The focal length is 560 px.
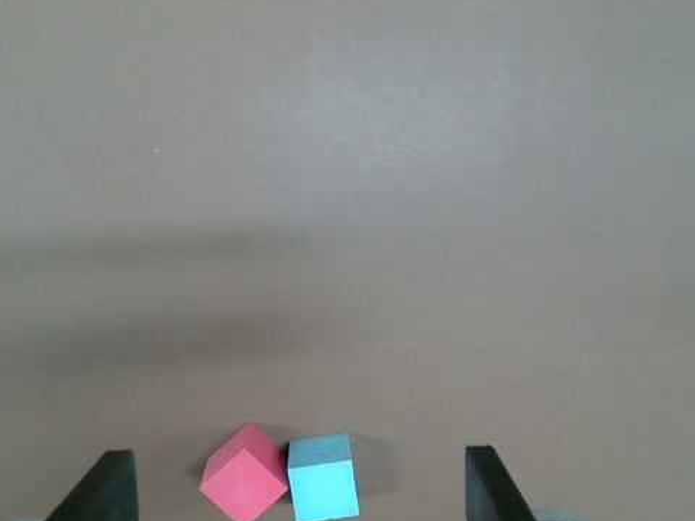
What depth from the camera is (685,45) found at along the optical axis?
0.553 metres

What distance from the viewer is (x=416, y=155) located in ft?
1.800

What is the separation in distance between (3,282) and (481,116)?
0.492 m

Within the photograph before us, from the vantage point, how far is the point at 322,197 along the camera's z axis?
547 millimetres

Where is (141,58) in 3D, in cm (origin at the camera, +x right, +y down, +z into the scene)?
(-19.2, -18.8, 51.2)

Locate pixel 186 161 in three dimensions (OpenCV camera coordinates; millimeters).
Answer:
(-154, -95, 530)

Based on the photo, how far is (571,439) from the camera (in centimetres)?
61.1

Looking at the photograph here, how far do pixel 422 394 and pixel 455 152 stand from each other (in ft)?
0.821

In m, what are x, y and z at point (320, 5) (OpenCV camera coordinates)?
(-0.025, -0.239, 0.518)

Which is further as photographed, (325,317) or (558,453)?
(558,453)

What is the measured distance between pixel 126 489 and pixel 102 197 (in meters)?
0.440

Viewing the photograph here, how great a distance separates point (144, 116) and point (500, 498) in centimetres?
49.5

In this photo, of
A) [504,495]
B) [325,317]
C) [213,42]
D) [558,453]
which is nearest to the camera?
[504,495]

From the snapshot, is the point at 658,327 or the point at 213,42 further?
the point at 658,327

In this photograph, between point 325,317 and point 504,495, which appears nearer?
point 504,495

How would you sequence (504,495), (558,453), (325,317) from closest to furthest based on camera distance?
(504,495), (325,317), (558,453)

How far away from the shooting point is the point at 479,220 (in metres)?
0.564

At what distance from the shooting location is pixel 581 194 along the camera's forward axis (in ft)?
1.867

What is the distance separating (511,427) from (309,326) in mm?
245

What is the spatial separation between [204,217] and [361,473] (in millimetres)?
313

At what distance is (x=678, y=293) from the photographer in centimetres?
59.5

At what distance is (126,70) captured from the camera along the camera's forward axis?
513mm

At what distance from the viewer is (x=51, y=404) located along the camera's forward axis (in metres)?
0.556
